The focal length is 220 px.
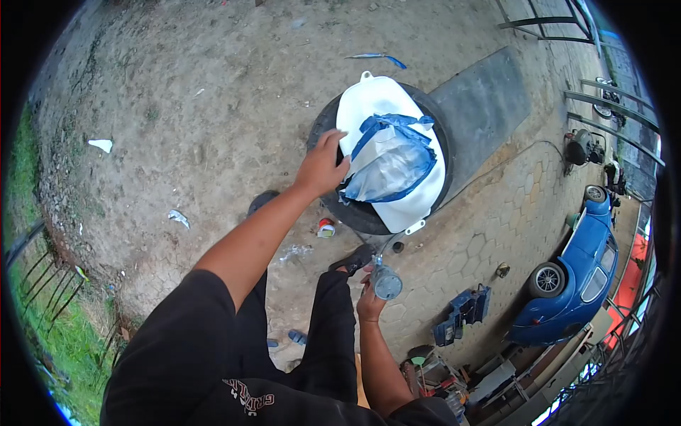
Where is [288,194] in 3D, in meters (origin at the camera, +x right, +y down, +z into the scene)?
(-0.097, -0.052, 0.410)

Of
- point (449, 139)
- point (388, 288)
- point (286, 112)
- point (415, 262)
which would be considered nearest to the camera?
point (388, 288)

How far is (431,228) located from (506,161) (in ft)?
2.657

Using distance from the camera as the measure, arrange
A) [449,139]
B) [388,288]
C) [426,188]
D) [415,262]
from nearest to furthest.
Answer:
[388,288] < [426,188] < [449,139] < [415,262]

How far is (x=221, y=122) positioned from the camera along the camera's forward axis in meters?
0.775

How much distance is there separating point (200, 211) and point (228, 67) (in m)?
0.703

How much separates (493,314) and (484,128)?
221.5cm

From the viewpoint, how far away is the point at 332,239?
1171 mm

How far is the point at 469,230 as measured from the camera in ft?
4.368

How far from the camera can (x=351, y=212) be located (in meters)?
0.816

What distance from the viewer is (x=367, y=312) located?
20.39 inches

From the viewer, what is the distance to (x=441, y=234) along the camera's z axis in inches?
51.65

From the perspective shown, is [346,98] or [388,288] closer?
[388,288]

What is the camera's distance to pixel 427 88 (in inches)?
34.87

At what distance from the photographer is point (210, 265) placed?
26.5 cm

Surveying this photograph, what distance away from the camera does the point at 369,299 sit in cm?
51.4

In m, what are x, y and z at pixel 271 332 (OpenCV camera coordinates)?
(-0.465, 0.765, 1.320)

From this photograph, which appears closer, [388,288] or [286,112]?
[388,288]

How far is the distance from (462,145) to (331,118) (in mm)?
875

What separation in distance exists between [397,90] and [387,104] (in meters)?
0.082

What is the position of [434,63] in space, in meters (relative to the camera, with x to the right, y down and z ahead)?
(0.505, -0.829, 0.841)

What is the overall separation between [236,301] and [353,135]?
524mm

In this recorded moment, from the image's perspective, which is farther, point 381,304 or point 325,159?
point 381,304
